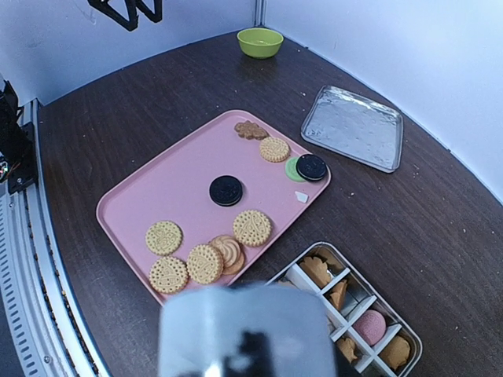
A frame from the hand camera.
Question: camera frame (x right, y down, z forward): where is the black cookie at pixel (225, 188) relative to the fingertip point, in centimetres?
Answer: [-4.3, -5.1, 27.5]

